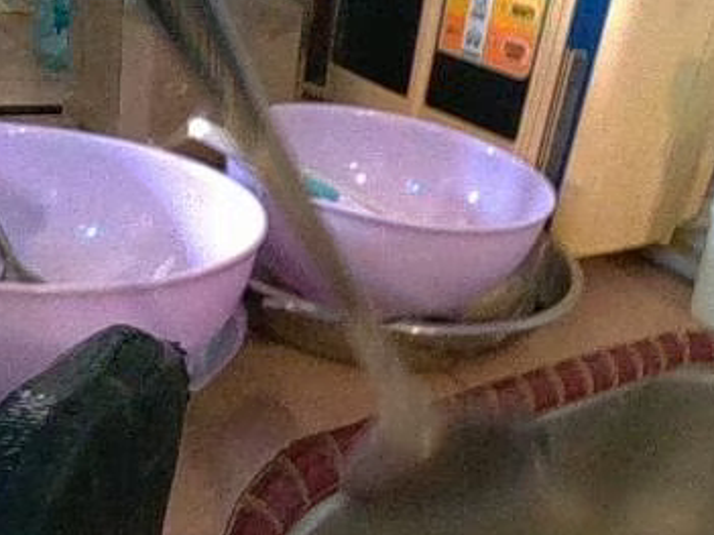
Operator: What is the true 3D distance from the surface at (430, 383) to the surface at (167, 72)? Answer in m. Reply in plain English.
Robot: I get 0.232 meters.
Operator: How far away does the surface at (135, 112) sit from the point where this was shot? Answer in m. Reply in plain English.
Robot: 0.450 meters.
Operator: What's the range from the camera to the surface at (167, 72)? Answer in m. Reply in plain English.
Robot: Roughly 0.440 meters.
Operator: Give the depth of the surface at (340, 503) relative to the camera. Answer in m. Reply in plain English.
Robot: Approximately 0.267 meters.
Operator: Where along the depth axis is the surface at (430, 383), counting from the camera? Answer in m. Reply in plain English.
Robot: The camera is 0.315 meters from the surface at (430, 383).
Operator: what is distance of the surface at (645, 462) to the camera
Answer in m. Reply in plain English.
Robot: The camera is 0.390 meters from the surface at (645, 462).
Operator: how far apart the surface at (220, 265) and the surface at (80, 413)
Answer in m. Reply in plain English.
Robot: Looks like 0.157 meters.
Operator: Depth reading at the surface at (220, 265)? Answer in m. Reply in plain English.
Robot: Approximately 0.231 meters.
